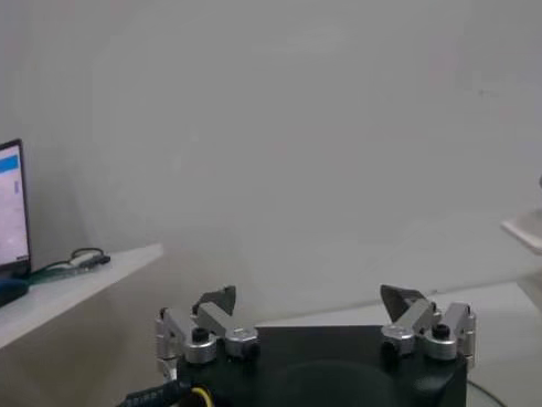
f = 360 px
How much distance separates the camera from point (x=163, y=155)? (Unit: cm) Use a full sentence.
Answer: The image puts point (x=163, y=155) at a depth of 71.6 cm.
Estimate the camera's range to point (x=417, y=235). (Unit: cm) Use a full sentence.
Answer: From the viewpoint of this photo, point (x=417, y=235) is 62.5 cm away.
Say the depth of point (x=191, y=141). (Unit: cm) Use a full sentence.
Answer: From the viewpoint of this photo, point (x=191, y=141) is 69.7 cm away.
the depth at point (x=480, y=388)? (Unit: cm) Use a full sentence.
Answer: Point (x=480, y=388) has a depth from the camera of 38.3 cm.
